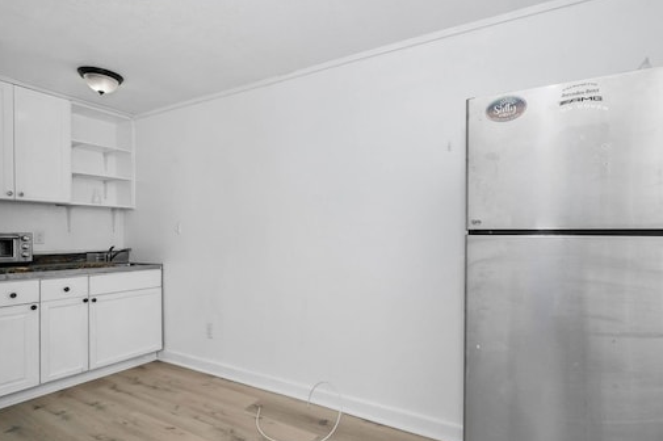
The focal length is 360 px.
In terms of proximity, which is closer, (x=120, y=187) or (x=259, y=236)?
(x=259, y=236)

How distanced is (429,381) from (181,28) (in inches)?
100

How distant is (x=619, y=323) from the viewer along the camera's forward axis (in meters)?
1.02

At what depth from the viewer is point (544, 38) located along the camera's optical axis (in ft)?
6.29

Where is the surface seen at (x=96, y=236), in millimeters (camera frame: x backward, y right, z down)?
(-3634, -2339, 176)

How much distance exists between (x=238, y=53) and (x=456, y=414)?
264 cm

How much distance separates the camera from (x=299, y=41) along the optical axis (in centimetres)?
231

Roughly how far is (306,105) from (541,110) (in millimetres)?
1776

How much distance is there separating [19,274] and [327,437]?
237cm

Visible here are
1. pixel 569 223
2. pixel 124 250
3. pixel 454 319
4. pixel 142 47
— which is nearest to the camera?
pixel 569 223

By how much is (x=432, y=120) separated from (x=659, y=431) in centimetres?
174

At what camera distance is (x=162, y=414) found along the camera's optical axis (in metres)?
2.35

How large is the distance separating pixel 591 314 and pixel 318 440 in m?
1.65

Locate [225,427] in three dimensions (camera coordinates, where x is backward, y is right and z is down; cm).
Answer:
(-218, -66, 130)

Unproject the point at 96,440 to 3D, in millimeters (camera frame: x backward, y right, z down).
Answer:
(-2033, -1359, 1279)

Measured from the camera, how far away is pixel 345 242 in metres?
2.45

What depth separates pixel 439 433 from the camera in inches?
79.8

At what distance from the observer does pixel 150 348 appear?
3.28 m

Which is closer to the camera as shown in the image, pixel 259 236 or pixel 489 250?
pixel 489 250

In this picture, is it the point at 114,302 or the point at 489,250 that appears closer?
the point at 489,250

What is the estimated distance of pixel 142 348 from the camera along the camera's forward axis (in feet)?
10.6

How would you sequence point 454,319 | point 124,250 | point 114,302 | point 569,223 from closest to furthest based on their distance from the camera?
point 569,223 → point 454,319 → point 114,302 → point 124,250

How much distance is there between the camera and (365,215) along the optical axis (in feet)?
7.80
